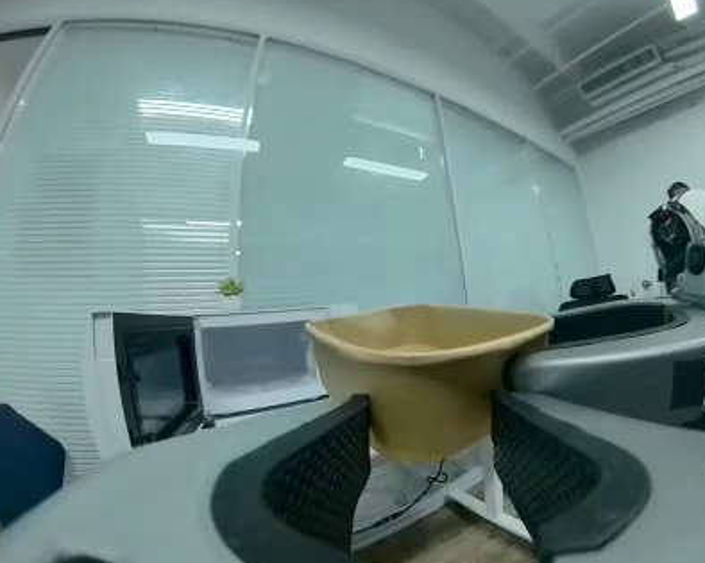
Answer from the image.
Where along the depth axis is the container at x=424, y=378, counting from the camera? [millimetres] approx. 85 mm
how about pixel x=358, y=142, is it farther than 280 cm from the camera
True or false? false
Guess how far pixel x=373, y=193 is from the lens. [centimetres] approx. 120.2 cm
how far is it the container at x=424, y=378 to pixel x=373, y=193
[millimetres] approx. 1200 mm
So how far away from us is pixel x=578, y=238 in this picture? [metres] approx. 2.007 m
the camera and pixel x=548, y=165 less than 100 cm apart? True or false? false
